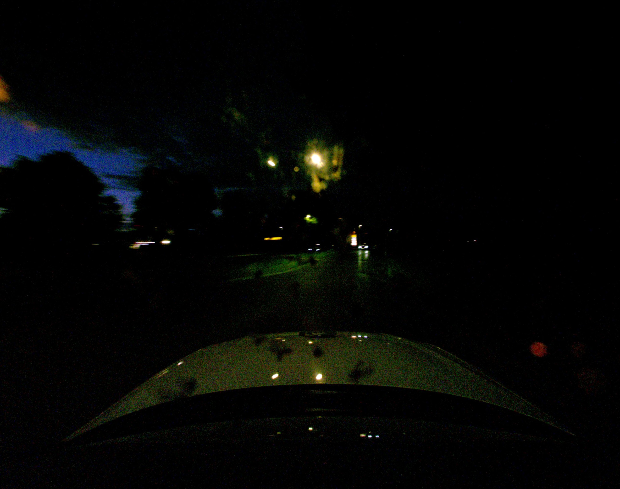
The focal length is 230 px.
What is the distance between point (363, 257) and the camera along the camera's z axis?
23.1 meters

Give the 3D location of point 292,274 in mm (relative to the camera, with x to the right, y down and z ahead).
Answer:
(-1030, 1442, 10759)

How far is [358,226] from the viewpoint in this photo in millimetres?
77496

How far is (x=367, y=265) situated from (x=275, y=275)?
288 inches

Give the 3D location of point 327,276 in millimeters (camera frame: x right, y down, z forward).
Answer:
(584, 1473, 10292)

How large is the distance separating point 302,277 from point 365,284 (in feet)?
8.95

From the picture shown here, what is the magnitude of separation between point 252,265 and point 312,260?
24.6 feet

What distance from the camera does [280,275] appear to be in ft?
33.6

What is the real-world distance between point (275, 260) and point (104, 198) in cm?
2554

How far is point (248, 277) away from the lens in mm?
9648

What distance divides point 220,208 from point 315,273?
3500cm

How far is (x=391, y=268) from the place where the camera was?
1037 centimetres

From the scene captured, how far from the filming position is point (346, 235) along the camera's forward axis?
231 ft

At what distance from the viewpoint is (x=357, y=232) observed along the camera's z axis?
76.6 metres

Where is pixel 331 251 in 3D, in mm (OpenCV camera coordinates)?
(1899, 946, 26062)

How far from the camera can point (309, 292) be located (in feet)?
22.9

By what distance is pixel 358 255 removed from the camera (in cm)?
2668
